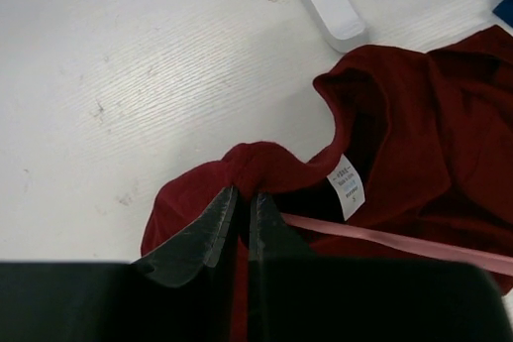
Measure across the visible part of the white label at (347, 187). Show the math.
Real size ≈ 3.0 cm
Edge pixels: (338, 164), (356, 210)
Size in pixels = √((356 - 338)² + (210 - 164)²) = 49 px
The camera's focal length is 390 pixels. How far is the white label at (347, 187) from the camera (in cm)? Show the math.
Depth = focal length × real size / size in pixels = 390 × 3.0 / 49 = 23.9 cm
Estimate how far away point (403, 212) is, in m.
0.278
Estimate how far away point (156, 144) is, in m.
0.364
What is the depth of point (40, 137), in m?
0.369
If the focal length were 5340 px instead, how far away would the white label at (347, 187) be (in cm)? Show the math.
Depth = focal length × real size / size in pixels = 5340 × 3.0 / 49 = 326.9 cm
